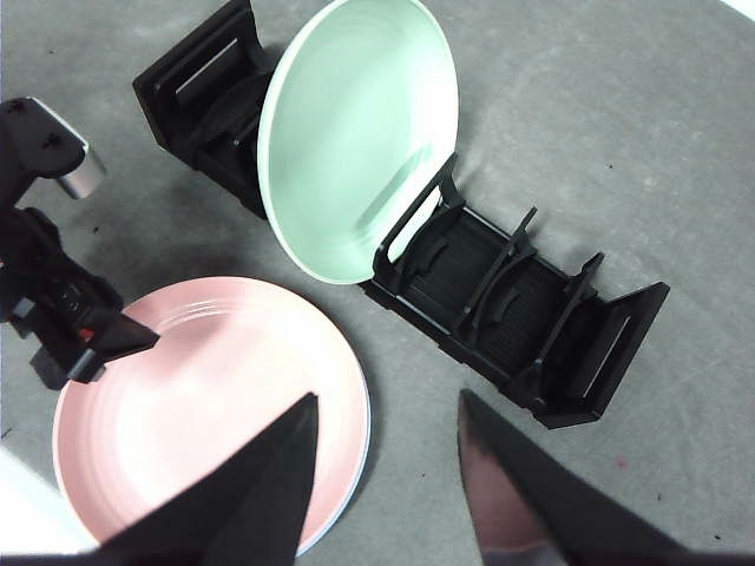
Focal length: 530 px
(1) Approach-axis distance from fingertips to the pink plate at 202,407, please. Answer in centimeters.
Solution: 22.4 cm
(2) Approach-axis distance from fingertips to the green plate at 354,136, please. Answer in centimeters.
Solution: 29.7 cm
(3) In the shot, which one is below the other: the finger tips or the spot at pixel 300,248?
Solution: the finger tips
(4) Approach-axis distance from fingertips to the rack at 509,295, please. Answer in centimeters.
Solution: 30.3 cm
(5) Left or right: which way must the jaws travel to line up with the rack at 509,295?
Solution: right
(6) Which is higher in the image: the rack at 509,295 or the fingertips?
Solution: the rack at 509,295
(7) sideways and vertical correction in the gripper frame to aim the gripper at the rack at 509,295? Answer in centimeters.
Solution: right: 10.1 cm, down: 9.8 cm
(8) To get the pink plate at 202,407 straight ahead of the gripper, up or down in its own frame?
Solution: down
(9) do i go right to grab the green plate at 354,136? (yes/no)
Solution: no
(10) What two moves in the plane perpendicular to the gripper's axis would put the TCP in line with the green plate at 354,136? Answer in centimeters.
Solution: left: 2.4 cm, up: 3.0 cm
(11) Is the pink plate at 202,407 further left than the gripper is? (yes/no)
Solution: yes
